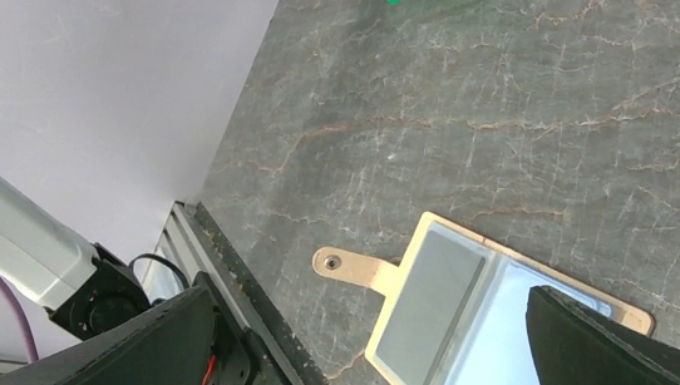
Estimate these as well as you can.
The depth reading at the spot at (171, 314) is 121 millimeters.
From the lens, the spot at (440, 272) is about 306 millimeters away.
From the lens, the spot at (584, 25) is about 289 millimeters away.
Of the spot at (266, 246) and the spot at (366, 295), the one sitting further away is the spot at (266, 246).
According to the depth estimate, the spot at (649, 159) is 234 millimeters from the camera.
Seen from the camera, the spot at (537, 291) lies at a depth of 139 millimeters.
